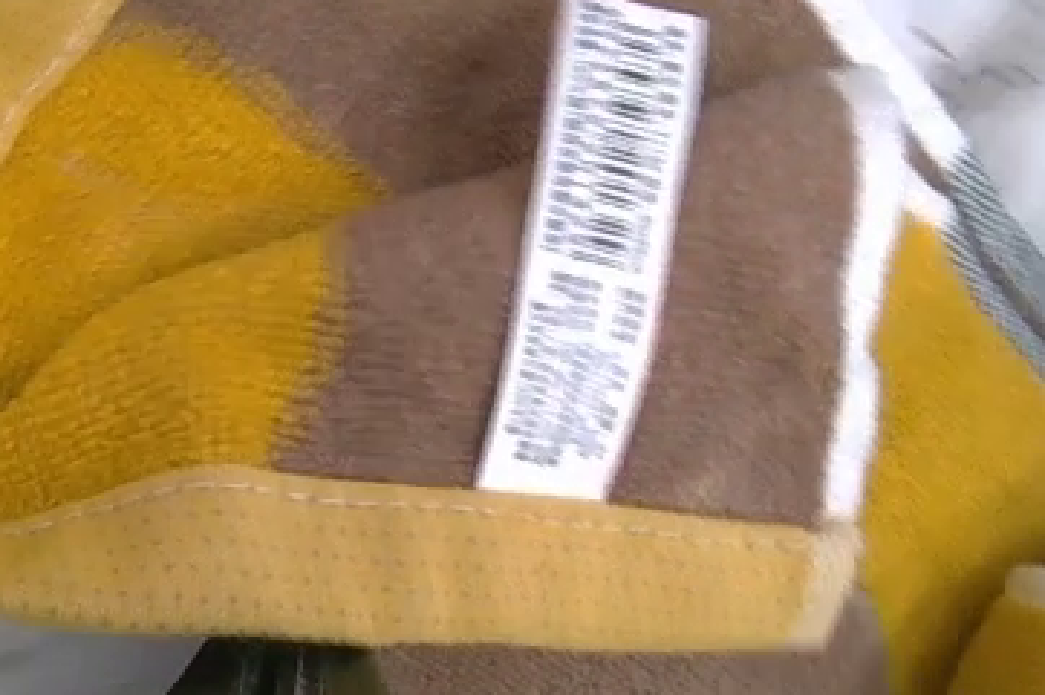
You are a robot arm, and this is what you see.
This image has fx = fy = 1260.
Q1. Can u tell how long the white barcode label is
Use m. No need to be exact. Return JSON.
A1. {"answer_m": 0.05}

